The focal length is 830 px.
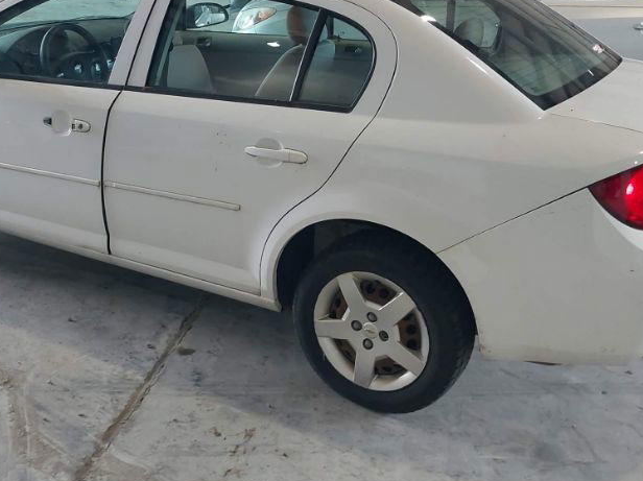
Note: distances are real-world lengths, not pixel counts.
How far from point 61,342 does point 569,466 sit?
6.28 feet

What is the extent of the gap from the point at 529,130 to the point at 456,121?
0.22 meters

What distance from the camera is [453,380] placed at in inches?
109

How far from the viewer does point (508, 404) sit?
3.02 metres

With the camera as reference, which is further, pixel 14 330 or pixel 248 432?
pixel 14 330

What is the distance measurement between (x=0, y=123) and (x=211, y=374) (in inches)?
52.5

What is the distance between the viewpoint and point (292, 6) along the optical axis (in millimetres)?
2815

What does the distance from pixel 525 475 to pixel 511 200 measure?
87cm

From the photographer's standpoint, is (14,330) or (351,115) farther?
(14,330)

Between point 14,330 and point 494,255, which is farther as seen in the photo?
point 14,330

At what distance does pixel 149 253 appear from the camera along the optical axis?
314cm

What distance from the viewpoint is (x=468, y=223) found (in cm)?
250

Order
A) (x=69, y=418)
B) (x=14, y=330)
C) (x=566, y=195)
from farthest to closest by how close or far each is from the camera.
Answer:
(x=14, y=330) → (x=69, y=418) → (x=566, y=195)

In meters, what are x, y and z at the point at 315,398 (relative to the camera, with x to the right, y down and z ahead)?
(-0.02, 0.56, 2.99)

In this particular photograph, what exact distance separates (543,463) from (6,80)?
2457 millimetres

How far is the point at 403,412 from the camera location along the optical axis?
112 inches

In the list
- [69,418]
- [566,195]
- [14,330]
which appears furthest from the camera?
[14,330]

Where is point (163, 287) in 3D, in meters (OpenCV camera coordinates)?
(-0.72, 0.21, 3.73)

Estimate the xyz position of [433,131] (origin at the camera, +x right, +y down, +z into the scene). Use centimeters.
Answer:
(34, -33, 253)

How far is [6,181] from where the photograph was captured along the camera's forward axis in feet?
11.0

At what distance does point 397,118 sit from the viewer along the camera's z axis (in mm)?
2587

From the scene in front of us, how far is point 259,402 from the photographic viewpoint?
2.96m

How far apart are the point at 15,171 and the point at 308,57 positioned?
138 centimetres
